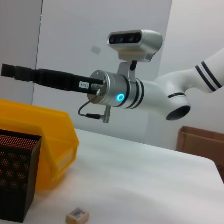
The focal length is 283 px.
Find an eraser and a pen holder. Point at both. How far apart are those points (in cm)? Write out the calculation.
Eraser: pixel (76, 216), depth: about 42.1 cm
Pen holder: pixel (8, 175), depth: about 39.4 cm
Gap across the image: about 11.5 cm
Depth gap = 42.1 - 39.4 = 2.7 cm
Total distance = sqrt(gap across the image^2 + depth gap^2) = sqrt(11.5^2 + 2.7^2) = 11.8 cm
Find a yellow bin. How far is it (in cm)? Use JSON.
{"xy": [19, 124], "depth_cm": 47.3}
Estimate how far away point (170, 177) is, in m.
0.650
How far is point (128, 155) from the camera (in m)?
0.758
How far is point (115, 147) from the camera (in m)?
0.806
